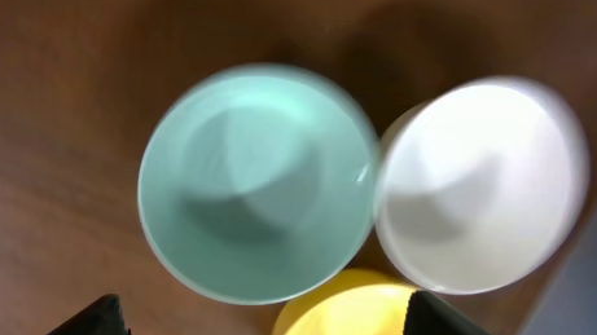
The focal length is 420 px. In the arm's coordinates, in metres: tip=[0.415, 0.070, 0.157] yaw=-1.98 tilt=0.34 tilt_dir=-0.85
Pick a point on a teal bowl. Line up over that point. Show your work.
Teal bowl: at (257, 185)
Spot straight below the gripper: (229, 180)
Error right in the picture ≈ 0.016 m
Error up in the picture ≈ -0.003 m
Picture right, in the arm's axes = (cos(yaw), sin(yaw)) = (cos(-1.98), sin(-1.98)) = (-0.398, -0.917)
Picture up, in the arm's axes = (-sin(yaw), cos(yaw)) = (0.917, -0.398)
Move = error right × picture right + error up × picture up = 0.016 × (-0.398, -0.917) + (-0.003) × (0.917, -0.398) = (-0.009, -0.013) m
New position = tip + move = (0.415, 0.070) + (-0.009, -0.013) = (0.406, 0.057) m
Length of the move = √((-0.009)² + (-0.013)²) = 0.016 m
Already lined up (within 0.02 m)? 0.016 < 0.02, so yes
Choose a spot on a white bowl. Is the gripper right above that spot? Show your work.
White bowl: at (483, 180)
Spot straight below the gripper: (229, 180)
Error right in the picture ≈ 0.168 m
Error up in the picture ≈ -0.002 m
Picture right, in the arm's axes = (cos(yaw), sin(yaw)) = (cos(-1.98), sin(-1.98)) = (-0.398, -0.917)
Picture up, in the arm's axes = (-sin(yaw), cos(yaw)) = (0.917, -0.398)
Move = error right × picture right + error up × picture up = 0.168 × (-0.398, -0.917) + (-0.002) × (0.917, -0.398) = (-0.069, -0.153) m
New position = tip + move = (0.415, 0.070) + (-0.069, -0.153) = (0.346, -0.083) m
Length of the move = √((-0.069)² + (-0.153)²) = 0.168 m
Lined up (within 0.02 m)? 0.168 ≥ 0.02, so no
